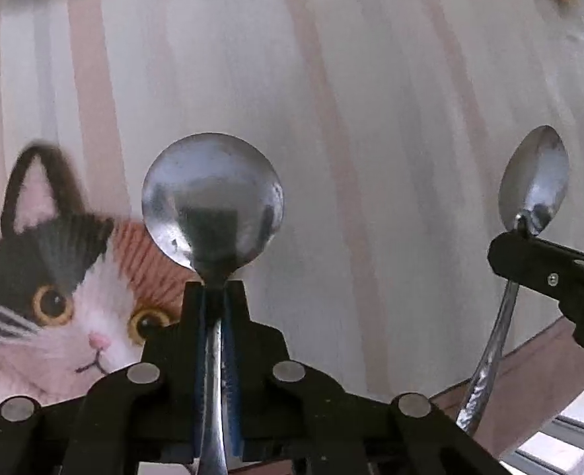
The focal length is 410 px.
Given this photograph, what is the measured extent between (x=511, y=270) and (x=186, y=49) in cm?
17.3

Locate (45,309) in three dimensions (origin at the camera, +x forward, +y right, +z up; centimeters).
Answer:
(15.0, -10.4, -3.4)

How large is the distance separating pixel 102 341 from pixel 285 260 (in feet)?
0.292

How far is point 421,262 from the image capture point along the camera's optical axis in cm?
20.9

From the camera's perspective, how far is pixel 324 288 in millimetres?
191

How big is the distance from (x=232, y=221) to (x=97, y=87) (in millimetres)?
101

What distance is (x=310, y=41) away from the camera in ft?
0.625

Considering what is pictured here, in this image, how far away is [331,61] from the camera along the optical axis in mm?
194

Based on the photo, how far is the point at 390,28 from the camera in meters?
0.207

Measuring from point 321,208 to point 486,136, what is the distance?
0.123 meters

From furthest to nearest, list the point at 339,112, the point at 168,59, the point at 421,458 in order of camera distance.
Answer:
the point at 339,112, the point at 168,59, the point at 421,458

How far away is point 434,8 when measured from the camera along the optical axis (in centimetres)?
21.9

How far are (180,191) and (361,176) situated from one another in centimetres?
10.8

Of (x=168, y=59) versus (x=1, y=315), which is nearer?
(x=1, y=315)

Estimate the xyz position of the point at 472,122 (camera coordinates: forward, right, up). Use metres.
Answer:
(0.222, 0.113, 0.065)

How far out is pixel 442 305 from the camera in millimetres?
214

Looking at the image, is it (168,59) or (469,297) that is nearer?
(168,59)

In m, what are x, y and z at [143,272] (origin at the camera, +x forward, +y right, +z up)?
(0.164, -0.063, -0.016)

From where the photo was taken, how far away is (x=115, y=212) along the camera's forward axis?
0.160 meters

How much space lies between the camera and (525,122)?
241 millimetres

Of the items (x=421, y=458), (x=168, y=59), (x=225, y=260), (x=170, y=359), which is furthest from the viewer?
(x=168, y=59)

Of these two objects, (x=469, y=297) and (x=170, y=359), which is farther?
(x=469, y=297)

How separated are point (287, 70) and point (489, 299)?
0.179 m
